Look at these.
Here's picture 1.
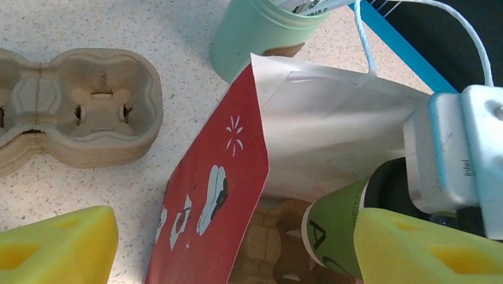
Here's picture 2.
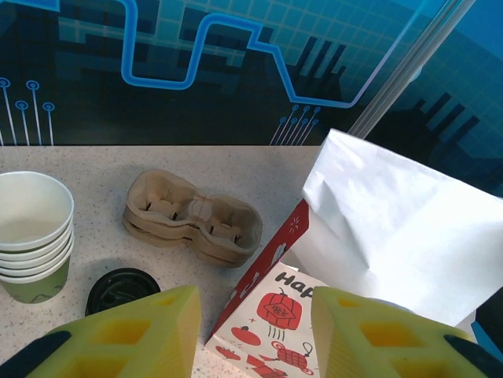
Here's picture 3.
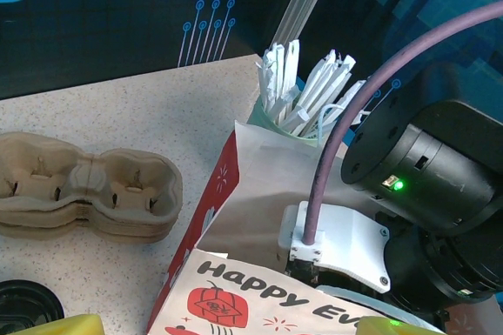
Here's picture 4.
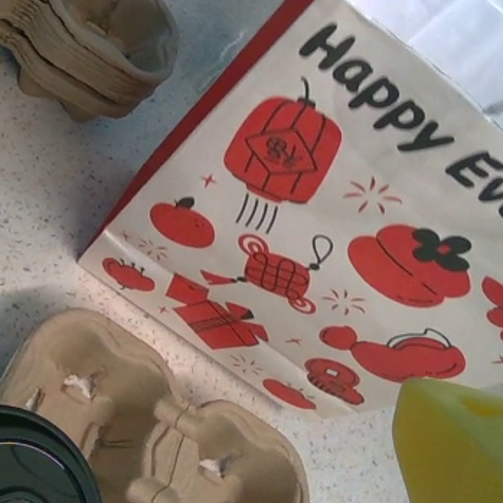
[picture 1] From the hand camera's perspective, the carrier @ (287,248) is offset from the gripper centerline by 22.2 centimetres down.
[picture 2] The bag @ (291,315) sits 23.0 centimetres from the gripper's fingertips.
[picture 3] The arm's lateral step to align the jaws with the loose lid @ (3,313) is 21.7 centimetres to the left.
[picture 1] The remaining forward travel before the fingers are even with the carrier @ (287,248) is 17.4 centimetres.
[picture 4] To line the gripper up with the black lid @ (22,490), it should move 5.5 centimetres to the left and 10.1 centimetres down.
